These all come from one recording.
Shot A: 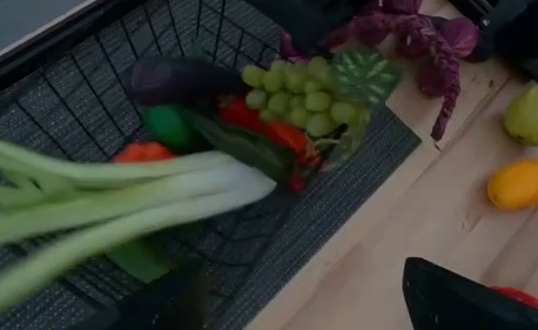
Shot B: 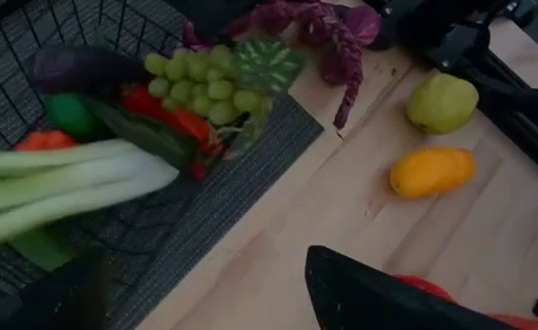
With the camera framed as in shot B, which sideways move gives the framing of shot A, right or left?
Left.
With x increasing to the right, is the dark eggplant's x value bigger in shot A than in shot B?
Yes.
